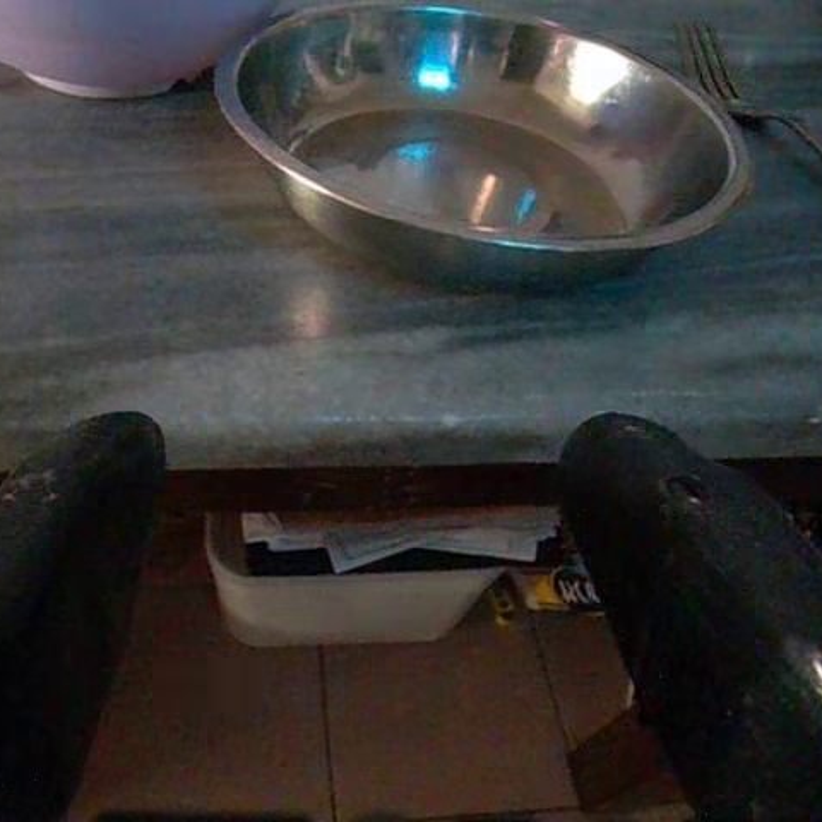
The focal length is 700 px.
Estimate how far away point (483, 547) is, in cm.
75.0
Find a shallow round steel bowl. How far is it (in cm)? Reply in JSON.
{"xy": [480, 139], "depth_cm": 23.4}
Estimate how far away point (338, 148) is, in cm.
22.7
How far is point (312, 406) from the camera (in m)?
0.16
